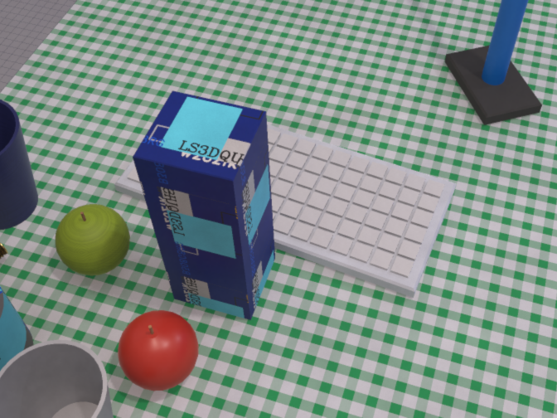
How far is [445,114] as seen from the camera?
29.31 inches

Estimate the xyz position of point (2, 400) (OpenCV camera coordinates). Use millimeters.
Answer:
(-190, 132, 497)

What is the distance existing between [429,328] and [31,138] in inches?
17.50

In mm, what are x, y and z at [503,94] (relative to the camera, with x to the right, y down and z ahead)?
(238, -120, 739)

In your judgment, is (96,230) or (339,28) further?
(339,28)

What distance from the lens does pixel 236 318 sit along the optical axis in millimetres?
606

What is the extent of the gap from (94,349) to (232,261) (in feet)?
0.50

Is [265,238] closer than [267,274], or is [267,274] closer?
[265,238]

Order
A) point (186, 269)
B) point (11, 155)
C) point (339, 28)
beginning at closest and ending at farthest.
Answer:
point (186, 269)
point (11, 155)
point (339, 28)

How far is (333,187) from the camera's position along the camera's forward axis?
668 millimetres

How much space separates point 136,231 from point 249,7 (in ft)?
1.13

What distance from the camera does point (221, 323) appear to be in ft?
1.98

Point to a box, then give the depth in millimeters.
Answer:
(210,201), 482 millimeters

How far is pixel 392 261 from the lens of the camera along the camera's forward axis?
619 mm

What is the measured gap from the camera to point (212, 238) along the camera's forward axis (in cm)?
51.9

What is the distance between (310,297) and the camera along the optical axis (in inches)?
24.26

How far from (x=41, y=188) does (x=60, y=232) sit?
112 mm

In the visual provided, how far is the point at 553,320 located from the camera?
0.59 m
